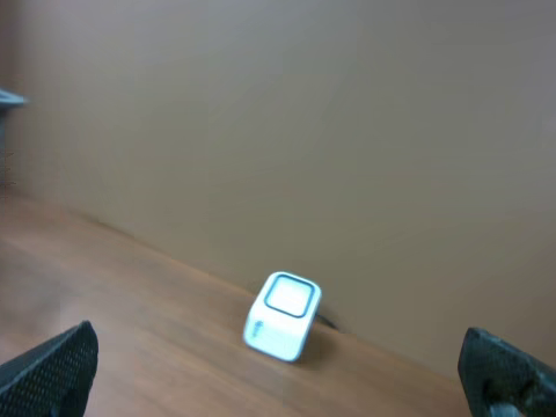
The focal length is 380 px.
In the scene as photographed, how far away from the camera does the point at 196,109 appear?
0.727m

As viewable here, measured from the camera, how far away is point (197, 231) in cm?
77.5

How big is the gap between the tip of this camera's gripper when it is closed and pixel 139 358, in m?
0.467

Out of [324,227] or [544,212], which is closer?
[544,212]

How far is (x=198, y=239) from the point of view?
77.7cm

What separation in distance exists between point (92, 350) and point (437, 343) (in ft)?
2.130

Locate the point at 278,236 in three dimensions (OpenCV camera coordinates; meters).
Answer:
(0.001, 0.053, 0.707)

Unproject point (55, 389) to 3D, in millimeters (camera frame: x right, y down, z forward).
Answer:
(-47, 38, 78)

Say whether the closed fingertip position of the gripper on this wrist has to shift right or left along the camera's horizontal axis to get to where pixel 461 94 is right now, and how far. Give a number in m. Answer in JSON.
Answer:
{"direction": "right", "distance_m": 0.271}

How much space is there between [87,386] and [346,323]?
0.641m

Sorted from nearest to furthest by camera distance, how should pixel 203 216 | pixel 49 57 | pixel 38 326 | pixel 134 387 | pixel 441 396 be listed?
pixel 134 387 → pixel 38 326 → pixel 441 396 → pixel 203 216 → pixel 49 57

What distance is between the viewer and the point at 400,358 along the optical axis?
0.649 metres

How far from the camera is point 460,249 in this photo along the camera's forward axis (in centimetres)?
58.9

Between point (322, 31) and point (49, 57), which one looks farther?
point (49, 57)

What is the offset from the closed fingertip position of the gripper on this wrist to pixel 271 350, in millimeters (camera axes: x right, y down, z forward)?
(-10, 179, 469)

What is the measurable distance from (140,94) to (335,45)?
0.411 meters

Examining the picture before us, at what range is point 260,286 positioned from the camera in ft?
2.426

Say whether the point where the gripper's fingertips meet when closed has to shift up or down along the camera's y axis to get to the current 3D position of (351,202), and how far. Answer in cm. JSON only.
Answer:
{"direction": "up", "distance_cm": 4.5}

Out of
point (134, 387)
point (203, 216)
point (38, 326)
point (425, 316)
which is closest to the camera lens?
point (134, 387)

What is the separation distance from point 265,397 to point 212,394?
2.72 inches

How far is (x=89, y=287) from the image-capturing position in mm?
619

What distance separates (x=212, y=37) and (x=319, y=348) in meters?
0.581

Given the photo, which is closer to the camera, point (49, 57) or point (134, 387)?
point (134, 387)

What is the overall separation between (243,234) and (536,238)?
48.5 centimetres

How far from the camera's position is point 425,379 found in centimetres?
60.8

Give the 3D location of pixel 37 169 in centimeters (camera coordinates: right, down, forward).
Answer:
(-59.7, -9.6, 92.8)

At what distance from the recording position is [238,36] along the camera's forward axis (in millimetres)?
669
